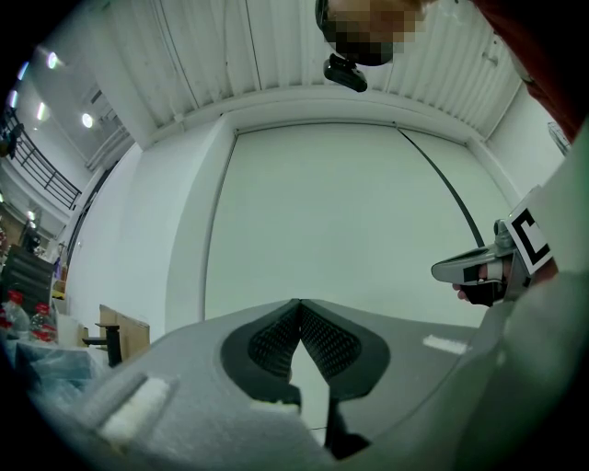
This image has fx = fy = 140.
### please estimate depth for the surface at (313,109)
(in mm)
I'd estimate 1115 millimeters.

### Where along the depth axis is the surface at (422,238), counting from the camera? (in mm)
Close to 582 millimeters.

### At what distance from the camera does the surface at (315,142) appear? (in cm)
It's about 96.7 centimeters away.

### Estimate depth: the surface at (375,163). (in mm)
837 millimeters from the camera.

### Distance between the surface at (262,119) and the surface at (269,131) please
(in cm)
Roughly 23.3 centimeters.

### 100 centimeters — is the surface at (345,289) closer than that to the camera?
Yes.

